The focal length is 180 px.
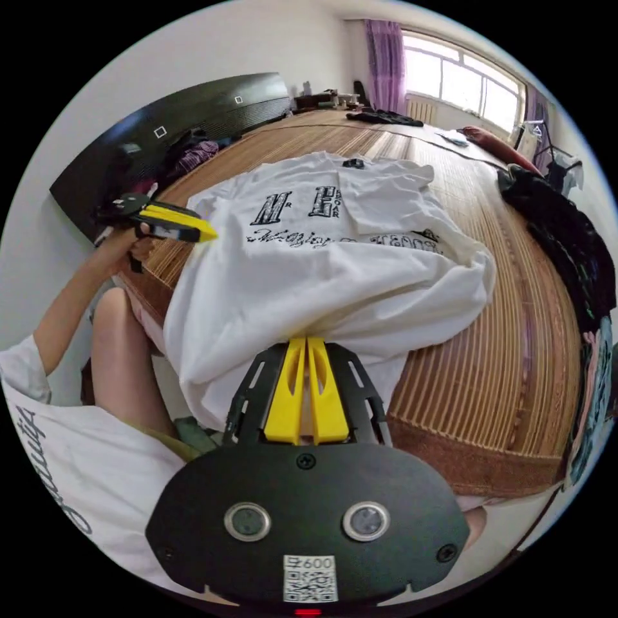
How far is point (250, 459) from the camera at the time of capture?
43 millimetres

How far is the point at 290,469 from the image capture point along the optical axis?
4.1 centimetres

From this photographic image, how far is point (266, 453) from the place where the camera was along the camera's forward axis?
0.046 m

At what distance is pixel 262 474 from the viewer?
0.039 metres

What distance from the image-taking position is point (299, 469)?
0.136 ft

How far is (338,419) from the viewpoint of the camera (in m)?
0.063
